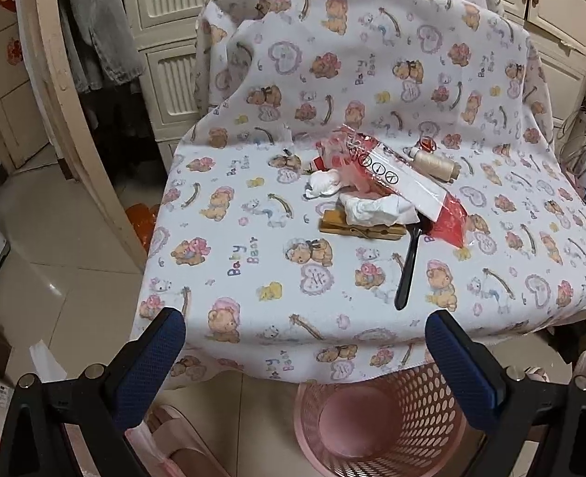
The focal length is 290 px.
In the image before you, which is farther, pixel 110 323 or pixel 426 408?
pixel 110 323

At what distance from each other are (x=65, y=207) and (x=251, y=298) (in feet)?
4.014

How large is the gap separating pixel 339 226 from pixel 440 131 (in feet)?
0.756

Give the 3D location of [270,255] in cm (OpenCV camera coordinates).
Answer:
(-1.8, 1.4, 22.6)

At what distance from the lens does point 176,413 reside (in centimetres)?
47.0

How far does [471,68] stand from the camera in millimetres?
252

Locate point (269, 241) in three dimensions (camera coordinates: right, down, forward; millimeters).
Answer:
(-20, 2, 236)

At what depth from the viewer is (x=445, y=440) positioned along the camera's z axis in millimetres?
287

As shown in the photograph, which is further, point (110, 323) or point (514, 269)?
point (110, 323)

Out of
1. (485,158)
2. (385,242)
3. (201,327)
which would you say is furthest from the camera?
(485,158)

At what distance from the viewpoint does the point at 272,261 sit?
222 mm

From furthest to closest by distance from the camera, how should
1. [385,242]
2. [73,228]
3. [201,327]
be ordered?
[73,228]
[385,242]
[201,327]

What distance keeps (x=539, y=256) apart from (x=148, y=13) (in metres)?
0.763

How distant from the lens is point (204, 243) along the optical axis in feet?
0.774

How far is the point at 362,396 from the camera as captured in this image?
1.642ft

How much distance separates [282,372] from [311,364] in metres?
0.027

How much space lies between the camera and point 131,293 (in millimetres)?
687

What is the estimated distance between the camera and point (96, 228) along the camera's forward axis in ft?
2.785

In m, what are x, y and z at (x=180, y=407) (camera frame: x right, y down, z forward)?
(-0.241, 0.359, 0.496)

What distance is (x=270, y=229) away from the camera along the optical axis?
245 millimetres

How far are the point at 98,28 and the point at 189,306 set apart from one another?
1.936ft

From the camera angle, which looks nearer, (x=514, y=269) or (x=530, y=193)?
(x=514, y=269)

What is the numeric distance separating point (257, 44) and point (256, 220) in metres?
0.174
